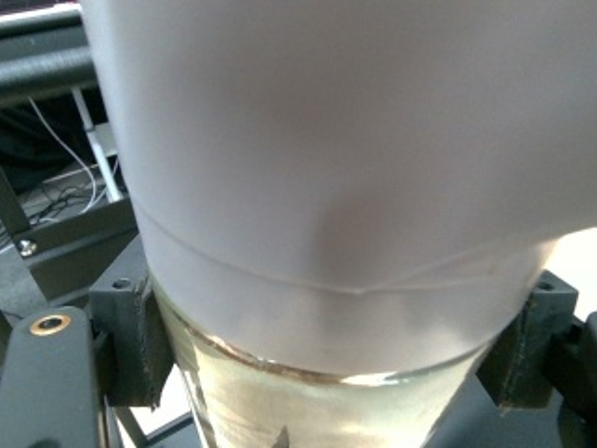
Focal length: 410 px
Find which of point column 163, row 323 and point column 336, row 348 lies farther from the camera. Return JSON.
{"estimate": "point column 163, row 323"}
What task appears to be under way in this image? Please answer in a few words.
Grasping a rounded, translucent object
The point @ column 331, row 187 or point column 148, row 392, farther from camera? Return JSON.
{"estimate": "point column 148, row 392"}
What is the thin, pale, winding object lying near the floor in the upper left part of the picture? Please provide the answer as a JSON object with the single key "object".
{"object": "cable"}
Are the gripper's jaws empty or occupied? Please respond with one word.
Occupied
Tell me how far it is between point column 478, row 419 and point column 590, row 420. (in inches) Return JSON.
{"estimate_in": 11.2}
